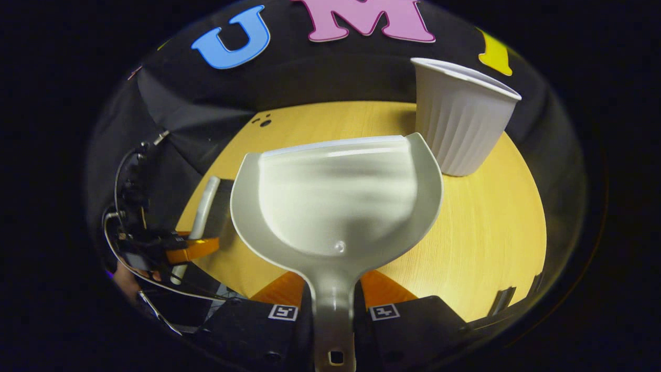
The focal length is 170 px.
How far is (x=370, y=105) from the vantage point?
48.2 cm

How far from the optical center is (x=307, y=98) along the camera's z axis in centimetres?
55.7

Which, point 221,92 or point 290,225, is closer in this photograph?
point 290,225

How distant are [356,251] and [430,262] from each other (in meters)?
0.143

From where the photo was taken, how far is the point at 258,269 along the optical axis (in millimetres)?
236

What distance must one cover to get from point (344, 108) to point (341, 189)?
0.445m

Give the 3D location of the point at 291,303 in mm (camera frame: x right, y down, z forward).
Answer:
(-23, 78, 73)

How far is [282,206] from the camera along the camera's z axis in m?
0.166

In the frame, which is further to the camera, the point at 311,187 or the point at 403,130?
the point at 403,130

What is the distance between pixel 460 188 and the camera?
0.785 ft

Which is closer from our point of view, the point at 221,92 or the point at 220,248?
the point at 220,248

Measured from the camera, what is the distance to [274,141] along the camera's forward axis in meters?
0.456

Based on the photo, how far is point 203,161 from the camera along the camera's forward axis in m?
0.766

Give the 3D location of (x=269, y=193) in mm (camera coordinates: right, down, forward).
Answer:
(-66, 10, 175)

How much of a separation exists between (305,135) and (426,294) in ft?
1.566

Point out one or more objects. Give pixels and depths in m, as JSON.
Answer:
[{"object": "bin", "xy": [459, 118], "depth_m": 0.152}, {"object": "dustpan", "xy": [337, 201], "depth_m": 0.158}]

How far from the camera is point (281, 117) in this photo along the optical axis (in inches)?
21.95

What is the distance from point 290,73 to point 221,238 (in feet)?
1.937
